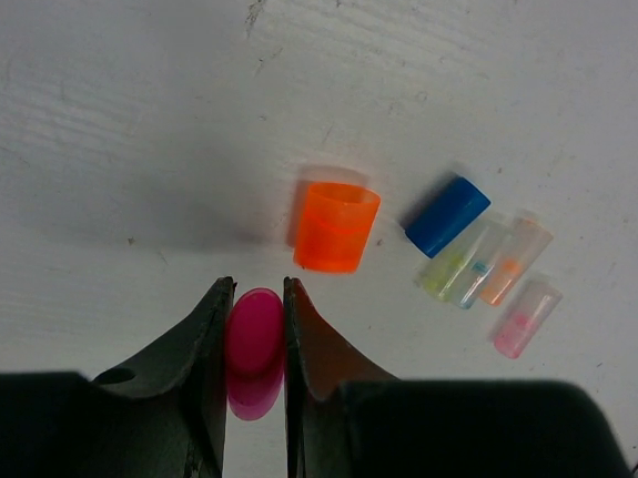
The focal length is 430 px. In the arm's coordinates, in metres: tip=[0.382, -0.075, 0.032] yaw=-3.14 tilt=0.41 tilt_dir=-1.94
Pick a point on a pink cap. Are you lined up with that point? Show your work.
Pink cap: at (254, 325)
Where the gripper would land: (266, 286)
Offset right in the picture ≈ -0.005 m
Offset up in the picture ≈ -0.001 m
Picture right, in the arm's axes = (cos(yaw), sin(yaw)) = (cos(-3.14), sin(-3.14)) = (-1.000, -0.002)
Picture up, in the arm's axes = (-sin(yaw), cos(yaw)) = (0.002, -1.000)
Move = offset right · picture right + offset up · picture up = -0.005 · (-1.000, -0.002) + (-0.001) · (0.002, -1.000) = (0.005, 0.001) m
Target = tip + move = (0.382, -0.075) + (0.005, 0.001) = (0.387, -0.074) m
Distance to move = √(0.005² + 0.001²) = 0.005 m
Lined up (within 0.02 m)? 0.005 < 0.02, so yes
